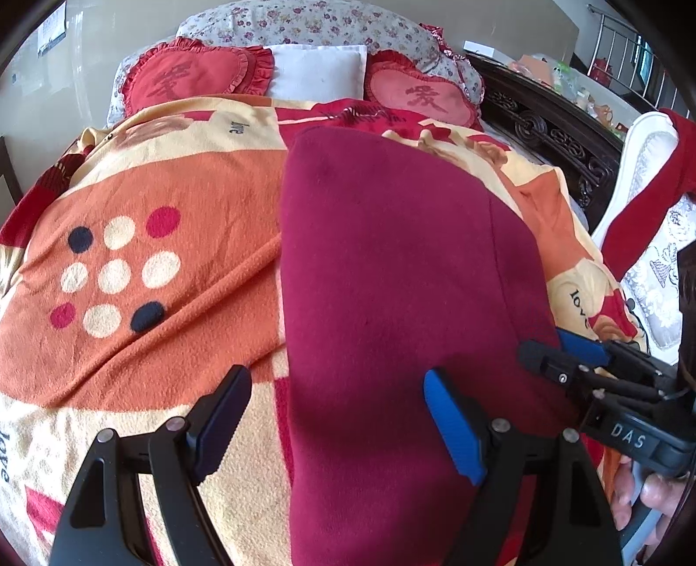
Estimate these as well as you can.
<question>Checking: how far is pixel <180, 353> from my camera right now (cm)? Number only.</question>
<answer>14.8</answer>
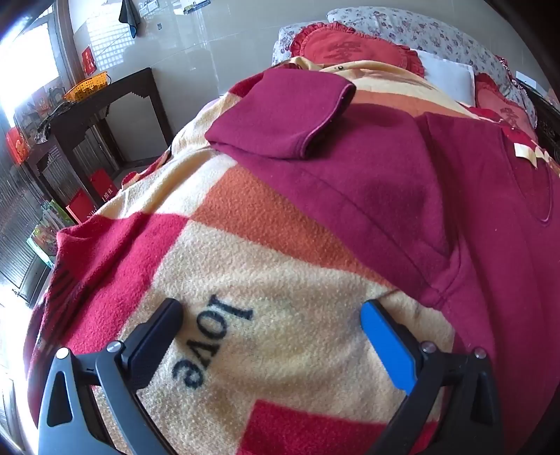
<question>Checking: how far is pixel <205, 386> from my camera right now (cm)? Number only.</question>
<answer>7.8</answer>
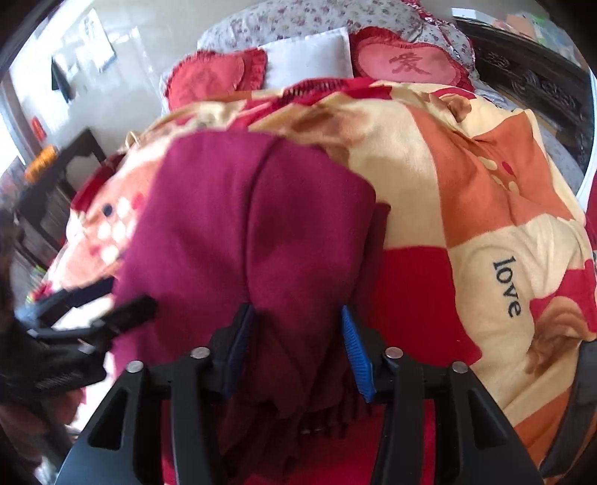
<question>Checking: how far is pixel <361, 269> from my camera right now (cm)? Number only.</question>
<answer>14.5</answer>
